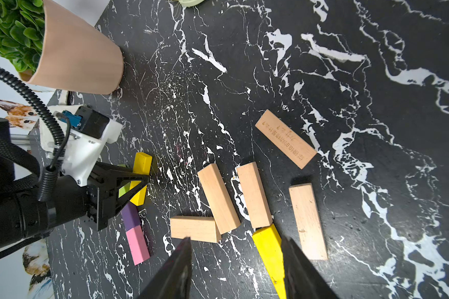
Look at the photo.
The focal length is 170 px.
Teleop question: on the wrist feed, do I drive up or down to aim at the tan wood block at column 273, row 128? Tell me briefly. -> It's up.
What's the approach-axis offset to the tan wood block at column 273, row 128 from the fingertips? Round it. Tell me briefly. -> 13 cm from the fingertips.
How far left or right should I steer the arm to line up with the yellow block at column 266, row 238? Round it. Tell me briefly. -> 3 cm to the right, approximately.
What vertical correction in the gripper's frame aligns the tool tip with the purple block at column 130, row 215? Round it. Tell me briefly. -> It's 17 cm down in the gripper's frame.
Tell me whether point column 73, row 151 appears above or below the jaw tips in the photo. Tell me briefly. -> In the photo, point column 73, row 151 is above the jaw tips.
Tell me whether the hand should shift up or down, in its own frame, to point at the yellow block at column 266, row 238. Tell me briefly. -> Move down.
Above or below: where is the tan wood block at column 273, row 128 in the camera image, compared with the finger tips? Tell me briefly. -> The tan wood block at column 273, row 128 appears above the finger tips in the camera image.
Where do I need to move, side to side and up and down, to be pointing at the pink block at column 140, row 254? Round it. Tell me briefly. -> I'd say 18 cm to the left and 22 cm down.
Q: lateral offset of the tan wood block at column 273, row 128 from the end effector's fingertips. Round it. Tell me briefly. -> From here, 4 cm to the right.
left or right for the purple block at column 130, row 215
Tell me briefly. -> I'd say left.
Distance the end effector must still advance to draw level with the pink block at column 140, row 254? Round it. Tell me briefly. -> 14 cm or so.
